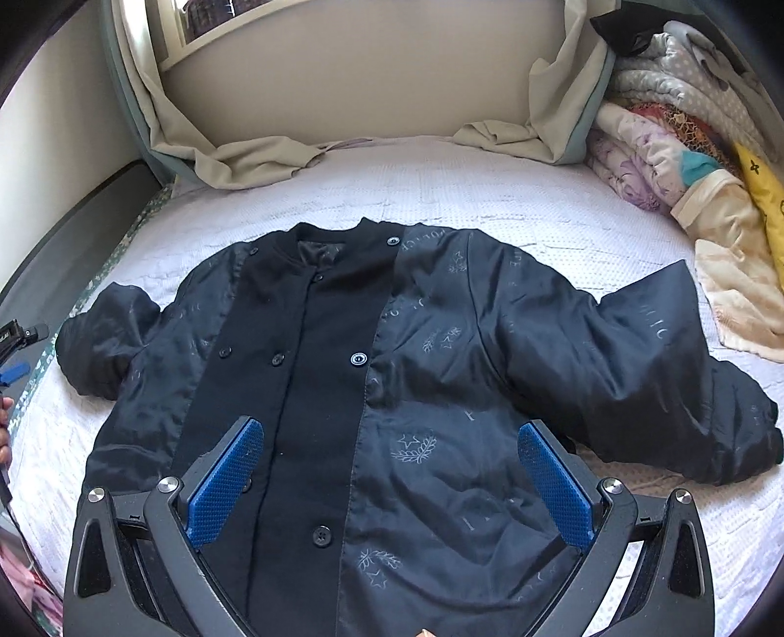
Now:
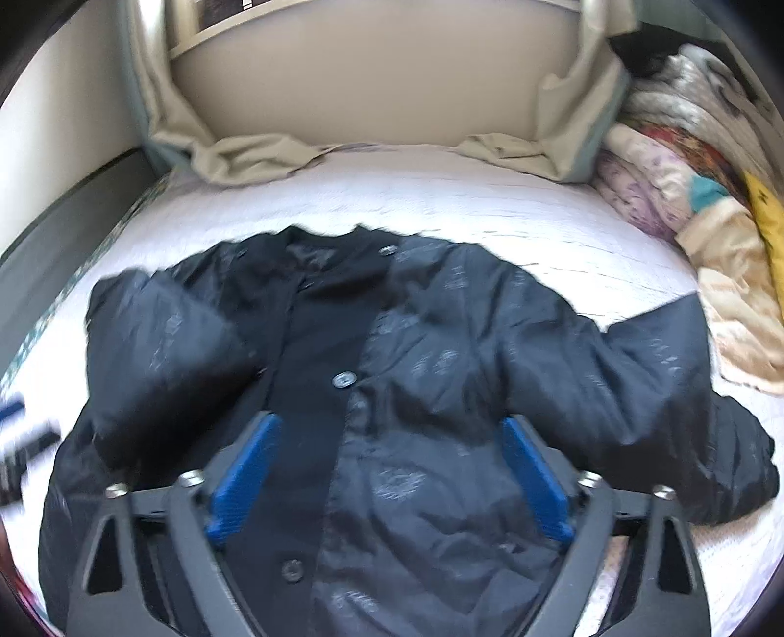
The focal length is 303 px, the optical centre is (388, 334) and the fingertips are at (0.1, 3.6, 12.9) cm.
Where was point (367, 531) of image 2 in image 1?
[389, 493]
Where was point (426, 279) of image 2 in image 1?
[431, 264]
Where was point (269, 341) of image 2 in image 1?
[287, 330]
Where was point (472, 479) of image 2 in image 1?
[480, 440]
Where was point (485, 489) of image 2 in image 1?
[493, 448]
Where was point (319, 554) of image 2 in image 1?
[346, 518]
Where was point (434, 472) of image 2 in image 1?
[446, 435]
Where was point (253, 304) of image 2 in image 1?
[268, 297]
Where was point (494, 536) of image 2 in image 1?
[503, 491]
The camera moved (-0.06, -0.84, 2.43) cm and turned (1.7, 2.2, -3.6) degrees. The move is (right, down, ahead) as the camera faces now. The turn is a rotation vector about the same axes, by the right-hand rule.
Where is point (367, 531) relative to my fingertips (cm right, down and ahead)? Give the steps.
Match in image 1: (389, 493)
Lens distortion: too large to triangulate
Depth by eye: about 15.5 cm
Right of the camera: about -1.3 cm
Down from the camera: about 11.9 cm
Offset = (right, down, depth) - fingertips = (-1.3, 11.9, 15.5) - (0.1, 3.6, 12.9) = (-1.4, 8.3, 2.6) cm
Between the fingers? no
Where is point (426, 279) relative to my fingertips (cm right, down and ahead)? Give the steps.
Match in image 1: (431, 264)
Lens distortion: small
Without the rotation = (431, 264) rotated by (-1.7, -2.2, 3.6) degrees = (423, 276)
Disparity in x = 423 - 426 = -3 px, too small to triangulate
Depth by eye: about 29.7 cm
Right of the camera = (x - centre x) * depth / focal length = (426 - 388) * 29.7 / 303 = 3.7 cm
Down from the camera = (y - centre y) * depth / focal length = (279 - 334) * 29.7 / 303 = -5.4 cm
Offset = (right, down, depth) - fingertips = (3.7, -5.4, 29.7) - (0.1, 3.6, 12.9) = (3.6, -9.0, 16.8) cm
Between the fingers? no
